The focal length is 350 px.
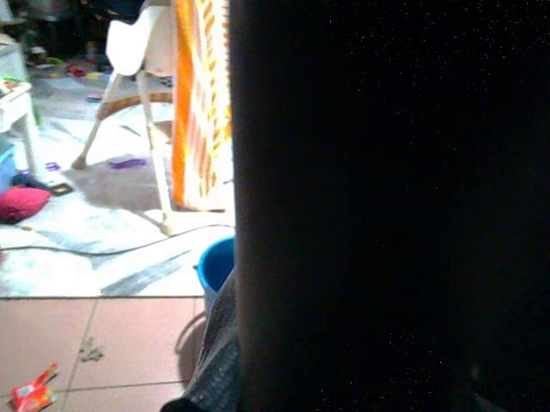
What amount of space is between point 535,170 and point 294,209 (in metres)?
0.04

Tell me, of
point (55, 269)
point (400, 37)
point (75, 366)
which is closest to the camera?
point (400, 37)

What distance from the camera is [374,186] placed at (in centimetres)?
6.3

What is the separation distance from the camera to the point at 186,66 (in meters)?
1.19

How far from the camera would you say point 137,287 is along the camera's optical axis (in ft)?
3.57

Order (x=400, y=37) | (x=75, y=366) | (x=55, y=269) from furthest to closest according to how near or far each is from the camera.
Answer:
(x=55, y=269), (x=75, y=366), (x=400, y=37)

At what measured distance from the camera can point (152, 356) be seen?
915 millimetres

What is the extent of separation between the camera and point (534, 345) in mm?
85

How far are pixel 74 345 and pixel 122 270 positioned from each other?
27.5 centimetres

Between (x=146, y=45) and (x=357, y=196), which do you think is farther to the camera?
(x=146, y=45)

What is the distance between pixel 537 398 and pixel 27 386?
1.03 m

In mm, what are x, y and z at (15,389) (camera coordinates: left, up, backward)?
(588, -432, -792)

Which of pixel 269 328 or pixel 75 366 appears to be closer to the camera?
pixel 269 328

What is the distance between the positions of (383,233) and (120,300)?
3.692 feet

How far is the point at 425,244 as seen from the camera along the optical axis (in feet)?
0.21

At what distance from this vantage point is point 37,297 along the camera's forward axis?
1.00 m

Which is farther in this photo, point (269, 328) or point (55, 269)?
point (55, 269)

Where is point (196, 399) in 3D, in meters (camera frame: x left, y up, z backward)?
(0.015, -0.037, -0.064)

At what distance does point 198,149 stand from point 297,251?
4.390 feet

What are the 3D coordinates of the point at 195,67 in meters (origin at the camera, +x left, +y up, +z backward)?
(0.271, 0.454, -1.190)

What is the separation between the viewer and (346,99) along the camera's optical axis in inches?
2.23

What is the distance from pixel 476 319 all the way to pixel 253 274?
43mm

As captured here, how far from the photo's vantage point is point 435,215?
0.06 metres
